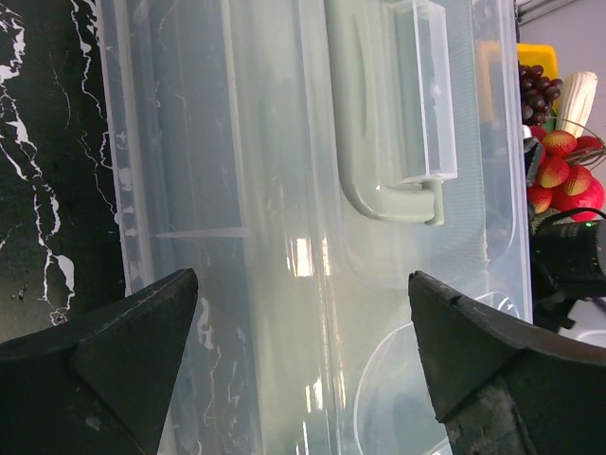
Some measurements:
**Question:** am i right that the surface at (559,209) is further from camera than the surface at (98,76)
(yes/no)
**Answer:** yes

**Question:** Tell me how far into the scene the surface at (19,77) sits, measured from the camera. Measure in millimetres.
**Answer:** approx. 251 millimetres

**Question:** Measure how far the surface at (438,344) and the surface at (559,209) are from each other. Measure in millimetres.
**Answer:** approx. 522 millimetres

